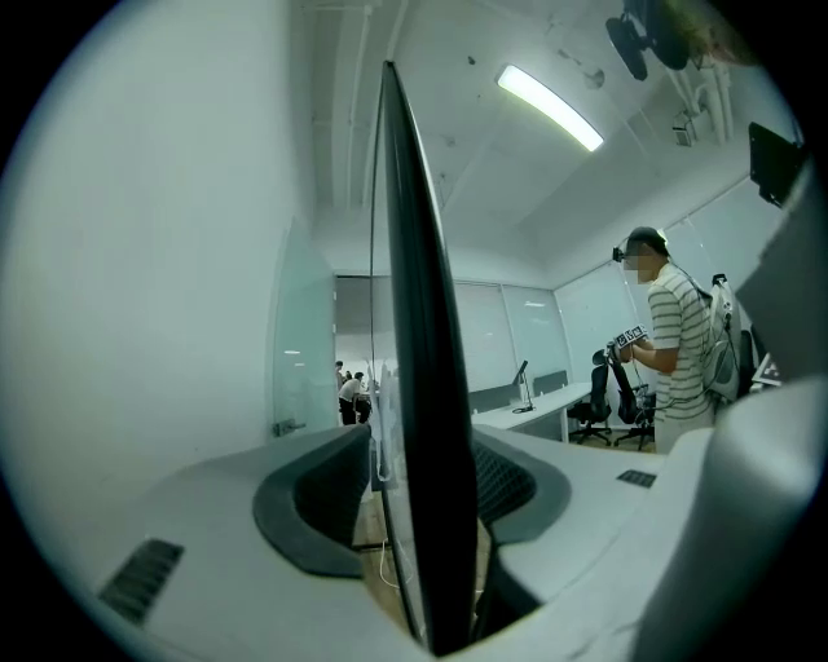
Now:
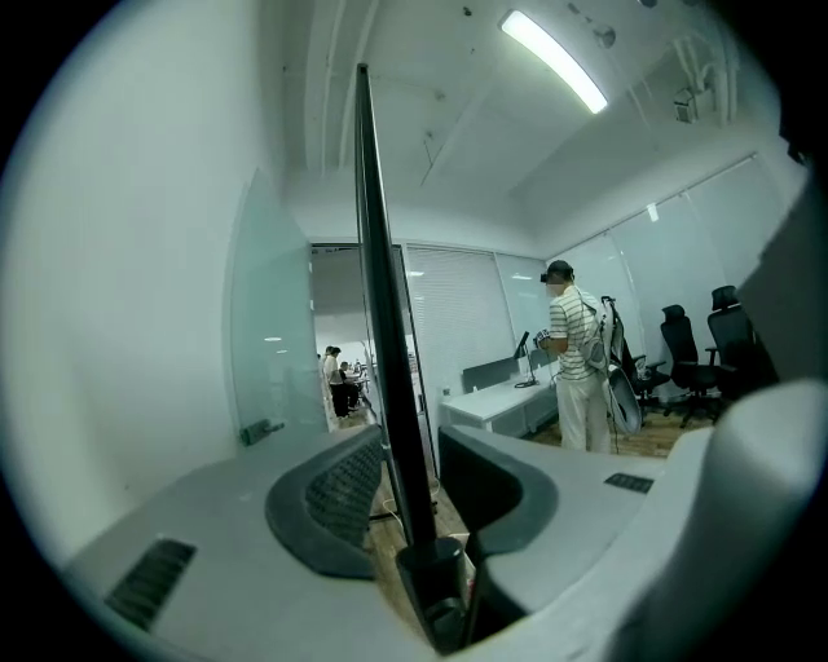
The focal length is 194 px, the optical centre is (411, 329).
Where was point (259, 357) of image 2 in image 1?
[291, 371]
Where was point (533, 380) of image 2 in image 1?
[530, 407]
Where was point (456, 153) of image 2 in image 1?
[467, 191]
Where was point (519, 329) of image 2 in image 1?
[521, 356]
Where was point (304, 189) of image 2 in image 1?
[331, 225]
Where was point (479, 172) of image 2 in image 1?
[489, 208]
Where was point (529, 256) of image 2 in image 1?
[537, 287]
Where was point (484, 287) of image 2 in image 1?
[489, 317]
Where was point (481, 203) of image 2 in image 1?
[491, 237]
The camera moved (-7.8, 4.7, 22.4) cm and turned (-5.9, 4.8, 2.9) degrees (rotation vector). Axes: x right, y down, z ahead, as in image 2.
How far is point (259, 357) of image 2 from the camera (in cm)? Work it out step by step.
In image 1: (291, 371)
Lens distortion: too large to triangulate
Depth ≈ 72.3 cm
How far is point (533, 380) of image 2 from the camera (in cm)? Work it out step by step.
In image 1: (530, 407)
Lens distortion: too large to triangulate
Depth ≈ 166.6 cm
